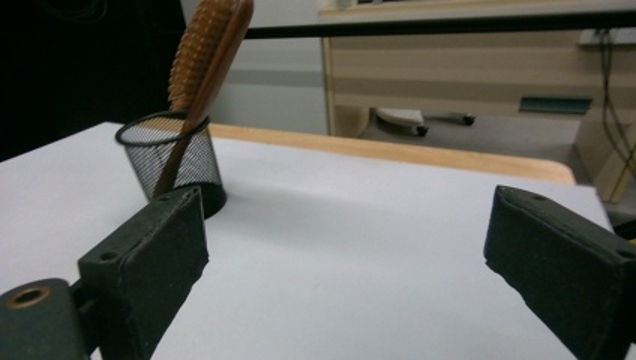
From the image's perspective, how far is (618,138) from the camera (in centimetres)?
116.2

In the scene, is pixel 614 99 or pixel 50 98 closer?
pixel 614 99

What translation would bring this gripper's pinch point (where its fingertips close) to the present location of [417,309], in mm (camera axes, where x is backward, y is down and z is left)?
(-117, 85, -62)

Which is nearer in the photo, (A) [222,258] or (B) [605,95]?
(A) [222,258]

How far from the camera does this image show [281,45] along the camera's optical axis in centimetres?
150.3

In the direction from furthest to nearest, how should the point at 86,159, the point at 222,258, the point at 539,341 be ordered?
the point at 86,159 > the point at 222,258 > the point at 539,341

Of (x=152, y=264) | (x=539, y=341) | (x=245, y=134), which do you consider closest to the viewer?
(x=152, y=264)

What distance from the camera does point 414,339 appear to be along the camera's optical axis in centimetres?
21.0

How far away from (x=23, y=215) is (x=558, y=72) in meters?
1.482

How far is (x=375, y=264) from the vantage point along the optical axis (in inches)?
10.63

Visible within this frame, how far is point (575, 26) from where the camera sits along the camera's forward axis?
32.28 inches

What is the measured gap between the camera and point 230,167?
0.447 meters

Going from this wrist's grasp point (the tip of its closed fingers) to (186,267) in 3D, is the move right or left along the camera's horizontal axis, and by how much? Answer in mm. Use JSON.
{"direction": "left", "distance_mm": 43}

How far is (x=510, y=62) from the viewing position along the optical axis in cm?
119.0

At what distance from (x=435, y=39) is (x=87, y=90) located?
146.0cm

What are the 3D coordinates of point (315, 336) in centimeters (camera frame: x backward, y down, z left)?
(-21.8, 10.6, 0.1)

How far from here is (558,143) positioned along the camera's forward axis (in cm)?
170.6

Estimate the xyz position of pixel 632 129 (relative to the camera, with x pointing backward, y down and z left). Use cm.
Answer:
(-112.7, -17.3, -109.6)

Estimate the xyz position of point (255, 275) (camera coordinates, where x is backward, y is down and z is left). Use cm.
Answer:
(-27.1, 8.0, 5.1)

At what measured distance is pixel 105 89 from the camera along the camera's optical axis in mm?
1444

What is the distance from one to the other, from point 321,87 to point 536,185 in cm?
128.4

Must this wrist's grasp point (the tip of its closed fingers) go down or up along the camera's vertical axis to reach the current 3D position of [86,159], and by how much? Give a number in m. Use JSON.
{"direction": "up", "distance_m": 0.038}

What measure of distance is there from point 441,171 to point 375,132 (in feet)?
5.463

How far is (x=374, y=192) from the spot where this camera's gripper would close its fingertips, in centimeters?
25.7

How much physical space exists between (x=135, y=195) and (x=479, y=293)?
0.385 metres

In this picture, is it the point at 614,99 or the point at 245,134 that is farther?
the point at 614,99

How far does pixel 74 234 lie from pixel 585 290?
41.7 centimetres
